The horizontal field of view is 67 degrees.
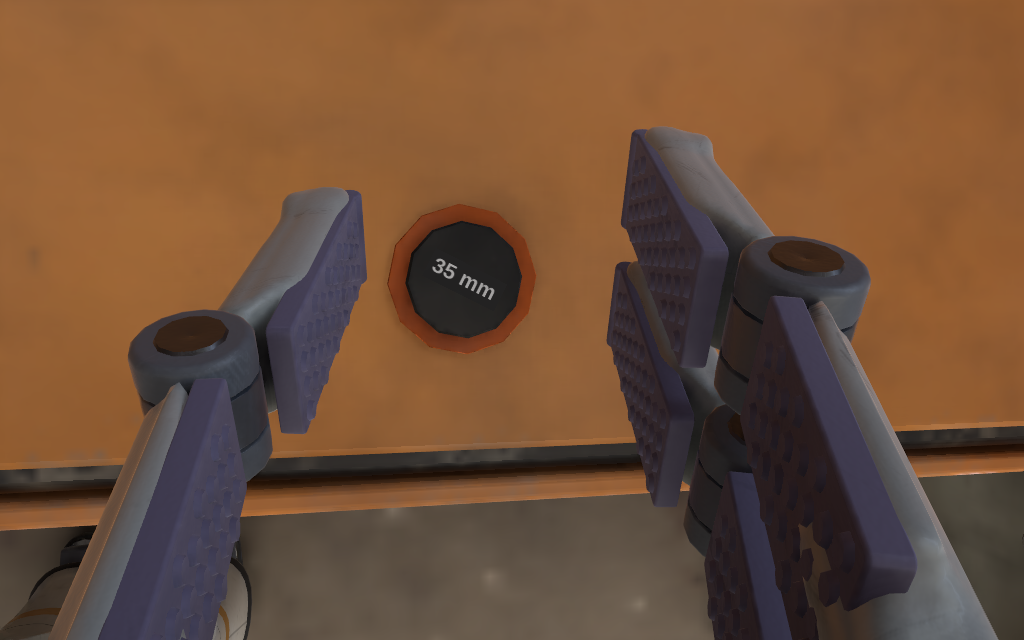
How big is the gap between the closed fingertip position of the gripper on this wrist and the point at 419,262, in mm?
47

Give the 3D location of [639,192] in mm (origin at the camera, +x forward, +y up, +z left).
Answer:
(128, 21, -21)

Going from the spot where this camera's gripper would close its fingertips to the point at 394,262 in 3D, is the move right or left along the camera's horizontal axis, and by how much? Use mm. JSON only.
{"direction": "left", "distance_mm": 23}

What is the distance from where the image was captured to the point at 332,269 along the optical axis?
118 mm

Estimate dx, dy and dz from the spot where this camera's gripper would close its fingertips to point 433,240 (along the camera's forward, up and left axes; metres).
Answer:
(0.044, 0.012, 0.014)

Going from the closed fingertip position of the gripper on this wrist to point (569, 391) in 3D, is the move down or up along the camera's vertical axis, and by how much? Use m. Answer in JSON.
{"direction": "down", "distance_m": 0.024}

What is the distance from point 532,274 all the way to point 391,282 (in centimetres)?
3.3

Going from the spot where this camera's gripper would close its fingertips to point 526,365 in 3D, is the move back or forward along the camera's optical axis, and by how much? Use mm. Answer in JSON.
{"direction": "forward", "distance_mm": 54}

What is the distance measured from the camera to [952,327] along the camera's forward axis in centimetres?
20.9

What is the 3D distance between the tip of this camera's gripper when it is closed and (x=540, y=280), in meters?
0.05

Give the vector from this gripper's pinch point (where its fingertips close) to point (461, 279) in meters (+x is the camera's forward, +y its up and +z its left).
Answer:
(0.045, 0.003, 0.008)

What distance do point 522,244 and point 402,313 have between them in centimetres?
3.2

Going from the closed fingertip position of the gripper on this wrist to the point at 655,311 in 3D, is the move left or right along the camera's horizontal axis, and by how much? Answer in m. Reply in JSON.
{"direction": "right", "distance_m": 0.028}

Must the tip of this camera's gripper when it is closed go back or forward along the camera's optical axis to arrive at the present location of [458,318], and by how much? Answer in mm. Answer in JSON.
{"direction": "forward", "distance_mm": 46}

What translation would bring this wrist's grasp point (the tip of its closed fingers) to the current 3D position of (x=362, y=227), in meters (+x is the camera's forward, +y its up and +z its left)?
(0.011, 0.011, 0.024)

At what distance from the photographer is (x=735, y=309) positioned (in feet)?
0.31

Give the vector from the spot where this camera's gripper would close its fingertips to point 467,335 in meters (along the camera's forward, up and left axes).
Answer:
(0.047, -0.010, 0.007)

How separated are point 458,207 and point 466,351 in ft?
0.11

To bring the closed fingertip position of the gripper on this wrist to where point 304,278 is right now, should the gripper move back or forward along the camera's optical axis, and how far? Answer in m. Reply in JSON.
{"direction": "back", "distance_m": 0.019}

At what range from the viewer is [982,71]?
0.20m
